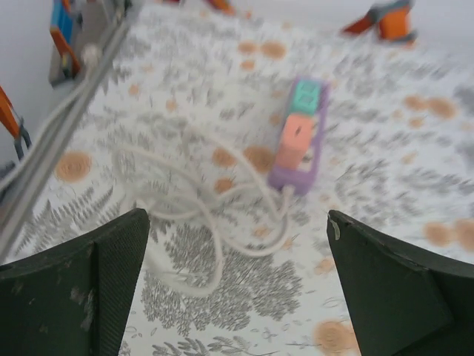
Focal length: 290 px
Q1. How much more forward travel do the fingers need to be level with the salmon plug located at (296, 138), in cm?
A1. 13.5 centimeters

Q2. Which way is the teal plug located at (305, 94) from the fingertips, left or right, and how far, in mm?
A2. Right by 73 millimeters

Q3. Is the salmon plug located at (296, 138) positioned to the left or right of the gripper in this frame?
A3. Right

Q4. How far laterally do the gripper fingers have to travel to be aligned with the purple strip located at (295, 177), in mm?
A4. Right by 63 millimeters

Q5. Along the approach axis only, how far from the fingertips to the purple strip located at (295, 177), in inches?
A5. 4.9 inches

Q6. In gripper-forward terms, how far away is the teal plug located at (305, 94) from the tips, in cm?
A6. 18.9 centimeters

